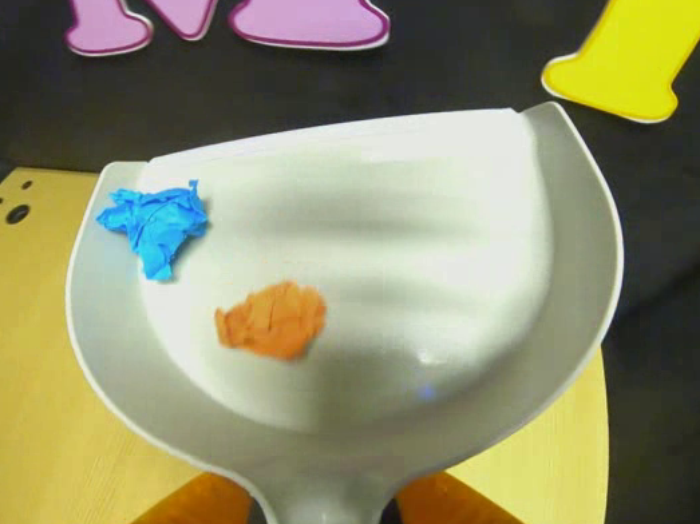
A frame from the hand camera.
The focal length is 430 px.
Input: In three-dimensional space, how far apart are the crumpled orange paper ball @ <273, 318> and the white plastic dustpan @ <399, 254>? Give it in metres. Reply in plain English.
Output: I get 0.06 m.
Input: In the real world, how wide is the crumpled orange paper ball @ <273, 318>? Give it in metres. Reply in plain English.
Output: Around 0.04 m across.
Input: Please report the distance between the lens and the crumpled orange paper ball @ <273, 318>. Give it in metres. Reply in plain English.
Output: The camera is 0.17 m from the crumpled orange paper ball @ <273, 318>.
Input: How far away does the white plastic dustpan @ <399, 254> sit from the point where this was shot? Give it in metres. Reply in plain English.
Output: It's roughly 0.17 m from the lens.
